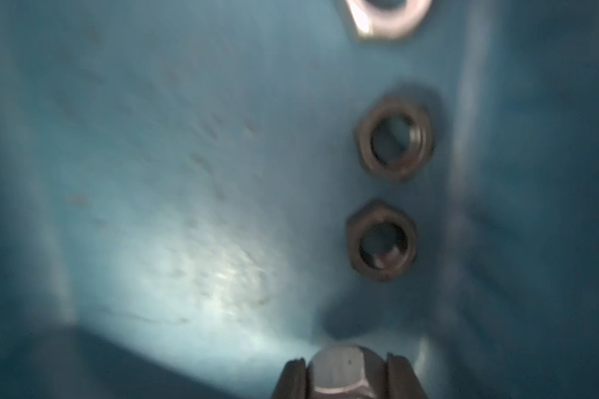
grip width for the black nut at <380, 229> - 0.022 metres.
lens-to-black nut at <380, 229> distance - 0.101 metres.
